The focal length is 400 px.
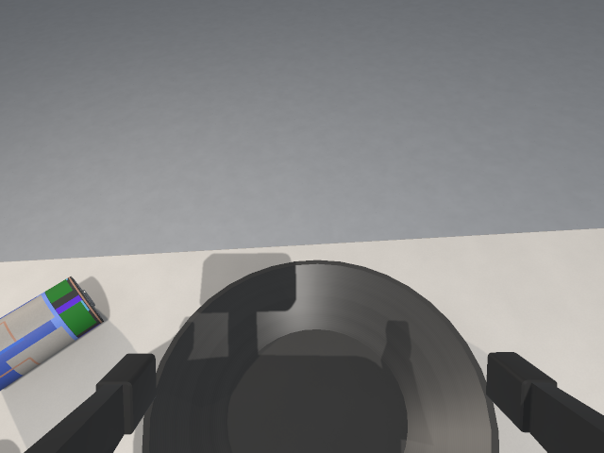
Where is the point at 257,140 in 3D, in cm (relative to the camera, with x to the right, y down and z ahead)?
(-19.7, -38.0, 178.0)

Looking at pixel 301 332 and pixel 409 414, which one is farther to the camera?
pixel 301 332

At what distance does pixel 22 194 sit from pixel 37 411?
1711mm

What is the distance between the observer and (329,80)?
2.122 meters

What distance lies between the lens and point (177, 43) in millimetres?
2558

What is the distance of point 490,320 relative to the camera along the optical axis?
0.235 meters

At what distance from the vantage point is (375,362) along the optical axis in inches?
8.52

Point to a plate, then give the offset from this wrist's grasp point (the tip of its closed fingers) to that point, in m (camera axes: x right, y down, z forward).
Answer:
(319, 371), offset (0.003, 0.032, 0.092)

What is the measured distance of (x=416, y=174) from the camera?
5.152ft

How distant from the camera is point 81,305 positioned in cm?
22.2

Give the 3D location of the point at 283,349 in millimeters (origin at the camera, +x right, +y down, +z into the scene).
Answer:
(-10, 68, 224)

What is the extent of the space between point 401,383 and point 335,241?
1147 millimetres

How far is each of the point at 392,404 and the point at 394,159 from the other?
1.521 metres

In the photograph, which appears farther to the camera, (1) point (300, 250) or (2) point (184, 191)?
(2) point (184, 191)

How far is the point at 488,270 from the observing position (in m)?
0.260

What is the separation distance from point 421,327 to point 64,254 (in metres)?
1.446

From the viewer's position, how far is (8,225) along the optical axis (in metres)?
1.478

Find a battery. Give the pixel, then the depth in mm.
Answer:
(28, 335), 209 mm
